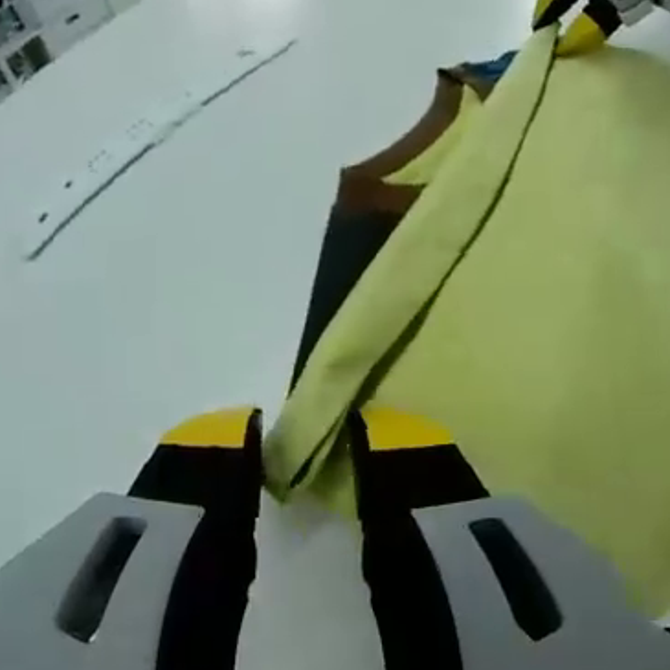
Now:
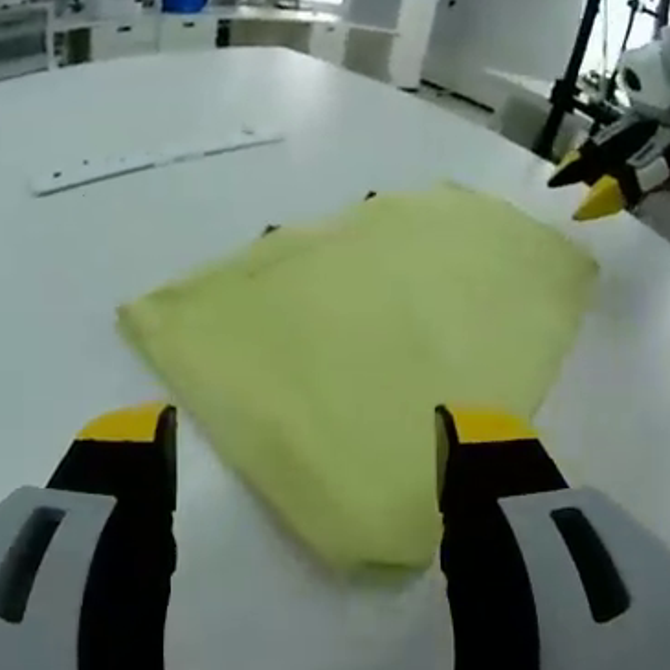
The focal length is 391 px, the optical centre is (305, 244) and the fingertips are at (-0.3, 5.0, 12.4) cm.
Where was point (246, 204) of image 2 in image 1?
[276, 140]
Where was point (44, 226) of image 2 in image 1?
[47, 281]
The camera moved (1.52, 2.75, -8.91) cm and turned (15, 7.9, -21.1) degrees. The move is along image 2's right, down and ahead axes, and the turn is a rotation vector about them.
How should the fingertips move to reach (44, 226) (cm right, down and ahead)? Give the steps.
Match in image 1: (47, 281)
Lens distortion: large, but it has little effect on this depth
With the camera's turn undone = (47, 281) rotated by (-15, -7.9, 21.1) degrees = (-62, 274)
Shift in x = -62 - 44 = -106 px
Pixels from centre = -62 - 305 = -367 px
Depth = (focal length * move right - pixels from centre * move ahead) / shift = (391 * 1.52 - (-367) * (-8.91)) / (-106) = (594.32 - 3269.97) / (-106) = -2675.65 / (-106) = 25.2 cm
Right of the camera: about -20.1 cm
Down from the camera: about -1.4 cm
Offset = (right, down, depth) - fingertips = (-20.1, -1.4, 25.2) - (-0.3, 5.0, 12.4) = (-19.8, -6.4, 12.8) cm
Between the fingers? no
